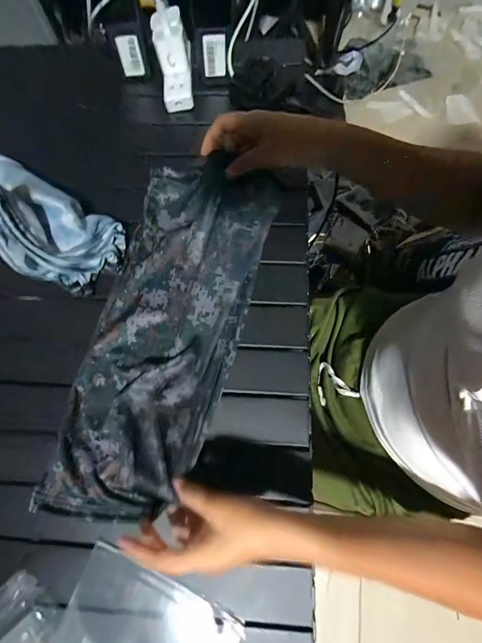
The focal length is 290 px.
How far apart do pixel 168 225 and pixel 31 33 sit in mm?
969

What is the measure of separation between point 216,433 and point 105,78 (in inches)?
21.75

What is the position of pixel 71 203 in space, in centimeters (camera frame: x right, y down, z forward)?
(-21.9, -15.0, 36.4)

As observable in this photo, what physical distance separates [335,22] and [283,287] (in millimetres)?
1296

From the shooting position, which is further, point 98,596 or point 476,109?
point 476,109

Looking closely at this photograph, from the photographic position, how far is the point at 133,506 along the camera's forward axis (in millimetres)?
301

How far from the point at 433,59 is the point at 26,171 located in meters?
1.35

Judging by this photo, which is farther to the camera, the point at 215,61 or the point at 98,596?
the point at 215,61

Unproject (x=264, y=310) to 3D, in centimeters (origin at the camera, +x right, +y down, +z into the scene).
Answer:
(2.9, -1.2, 38.2)

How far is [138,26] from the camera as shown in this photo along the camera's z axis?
0.41m

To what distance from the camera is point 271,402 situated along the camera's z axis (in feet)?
1.15

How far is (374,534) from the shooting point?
25.8 centimetres

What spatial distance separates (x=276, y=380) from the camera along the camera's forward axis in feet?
1.17

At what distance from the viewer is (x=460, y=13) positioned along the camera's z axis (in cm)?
113.7

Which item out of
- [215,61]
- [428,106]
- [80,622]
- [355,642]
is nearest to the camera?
[80,622]

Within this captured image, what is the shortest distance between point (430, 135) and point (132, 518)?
137.3 cm

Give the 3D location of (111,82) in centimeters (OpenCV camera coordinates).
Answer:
(-20.5, -37.3, 45.9)

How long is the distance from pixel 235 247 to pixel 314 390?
24.0 centimetres

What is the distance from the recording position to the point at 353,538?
9.82 inches

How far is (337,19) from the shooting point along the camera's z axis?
1.12 metres

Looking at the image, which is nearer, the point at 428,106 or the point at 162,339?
the point at 162,339

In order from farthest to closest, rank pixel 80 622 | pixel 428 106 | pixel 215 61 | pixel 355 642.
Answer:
pixel 428 106, pixel 355 642, pixel 215 61, pixel 80 622

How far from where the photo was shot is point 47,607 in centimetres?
27.7
